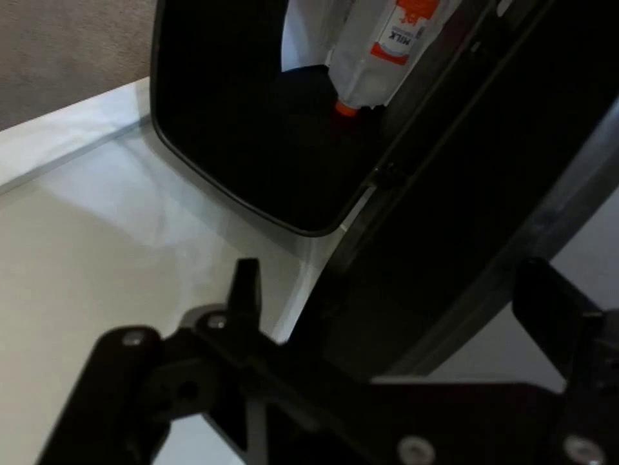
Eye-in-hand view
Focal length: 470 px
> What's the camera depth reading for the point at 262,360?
~0.093 m
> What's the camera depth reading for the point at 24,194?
~0.449 m
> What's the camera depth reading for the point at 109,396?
~0.088 m
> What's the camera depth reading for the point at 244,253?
~0.560 m
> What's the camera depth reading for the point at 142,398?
~0.094 m
